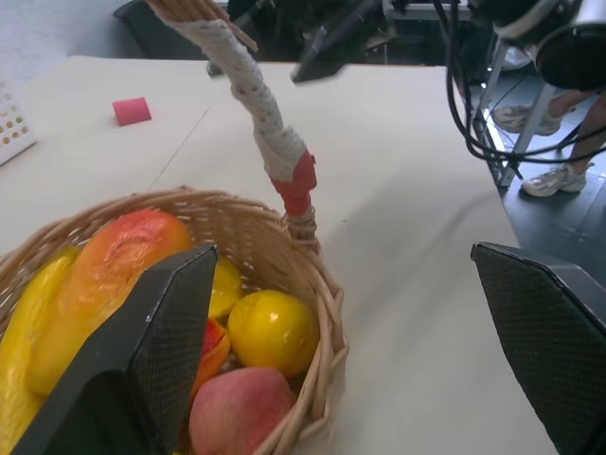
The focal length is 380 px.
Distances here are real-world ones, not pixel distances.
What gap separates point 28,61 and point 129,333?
38.49 inches

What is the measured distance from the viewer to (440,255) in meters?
0.337

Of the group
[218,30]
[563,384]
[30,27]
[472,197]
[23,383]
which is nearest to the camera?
[563,384]

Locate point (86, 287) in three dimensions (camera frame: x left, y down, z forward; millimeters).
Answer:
(115, 31, 199)

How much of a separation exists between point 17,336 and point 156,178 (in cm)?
28.6

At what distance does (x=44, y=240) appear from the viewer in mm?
234

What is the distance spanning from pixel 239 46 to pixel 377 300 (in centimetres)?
22.3

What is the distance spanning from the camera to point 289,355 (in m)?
0.206

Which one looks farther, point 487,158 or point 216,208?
point 487,158

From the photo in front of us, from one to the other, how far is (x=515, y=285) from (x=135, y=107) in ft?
1.981

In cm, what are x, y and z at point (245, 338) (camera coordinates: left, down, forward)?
(3.2, 6.3, 21.5)

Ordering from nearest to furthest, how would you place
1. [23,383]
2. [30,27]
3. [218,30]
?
[218,30] → [23,383] → [30,27]

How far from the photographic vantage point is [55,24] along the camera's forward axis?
827 mm

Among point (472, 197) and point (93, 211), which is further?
point (472, 197)

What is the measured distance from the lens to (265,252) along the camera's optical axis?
248 mm

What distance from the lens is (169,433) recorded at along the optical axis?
6.7cm

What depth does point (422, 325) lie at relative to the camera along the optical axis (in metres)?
0.281

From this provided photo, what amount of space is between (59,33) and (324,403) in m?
1.024

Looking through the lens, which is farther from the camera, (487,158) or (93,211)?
(487,158)

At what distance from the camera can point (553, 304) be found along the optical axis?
70 millimetres

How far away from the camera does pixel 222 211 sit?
9.80 inches

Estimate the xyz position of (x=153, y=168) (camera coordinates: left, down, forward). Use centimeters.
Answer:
(18.8, -7.8, 47.7)

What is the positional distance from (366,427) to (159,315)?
0.203 m
